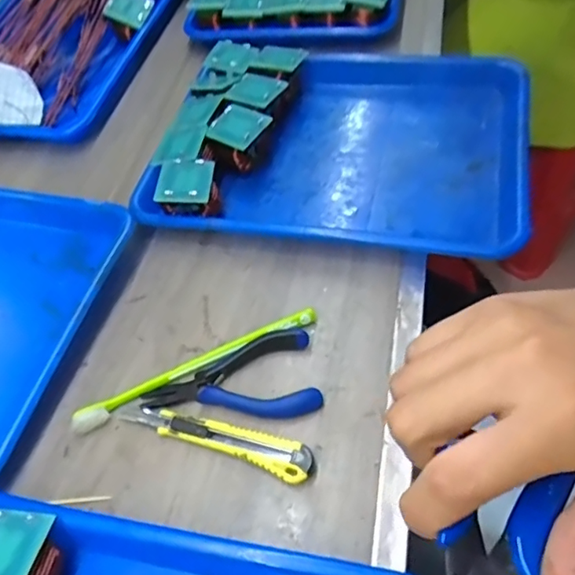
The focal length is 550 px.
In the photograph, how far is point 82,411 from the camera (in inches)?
15.26

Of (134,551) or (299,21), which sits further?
(299,21)

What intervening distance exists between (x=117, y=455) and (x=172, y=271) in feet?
0.53

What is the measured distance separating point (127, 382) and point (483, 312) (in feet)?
0.95

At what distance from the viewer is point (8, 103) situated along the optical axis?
1.939ft

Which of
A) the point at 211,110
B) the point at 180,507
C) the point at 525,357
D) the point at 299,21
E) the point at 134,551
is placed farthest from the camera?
the point at 299,21

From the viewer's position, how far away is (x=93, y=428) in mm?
386

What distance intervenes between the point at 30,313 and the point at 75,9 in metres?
0.46

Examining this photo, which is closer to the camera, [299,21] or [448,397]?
[448,397]

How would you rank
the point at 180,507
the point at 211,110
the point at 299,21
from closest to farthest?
the point at 180,507
the point at 211,110
the point at 299,21

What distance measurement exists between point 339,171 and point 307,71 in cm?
15.4

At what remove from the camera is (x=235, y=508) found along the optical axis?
1.145 feet

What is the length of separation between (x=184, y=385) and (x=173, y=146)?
223 millimetres

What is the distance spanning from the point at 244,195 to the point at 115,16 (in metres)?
0.34

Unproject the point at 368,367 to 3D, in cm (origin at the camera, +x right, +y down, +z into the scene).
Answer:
(5.7, 5.7, 39.0)

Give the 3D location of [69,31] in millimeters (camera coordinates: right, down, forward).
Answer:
(-276, -325, 694)

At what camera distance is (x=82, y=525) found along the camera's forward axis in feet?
1.06

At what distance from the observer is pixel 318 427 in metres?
0.37

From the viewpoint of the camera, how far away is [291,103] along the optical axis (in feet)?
1.92

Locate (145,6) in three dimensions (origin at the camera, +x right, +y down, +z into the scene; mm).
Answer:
(-176, -349, 680)

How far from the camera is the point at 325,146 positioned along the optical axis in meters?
0.54

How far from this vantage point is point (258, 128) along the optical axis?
1.630 ft

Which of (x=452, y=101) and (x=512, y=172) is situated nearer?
(x=512, y=172)
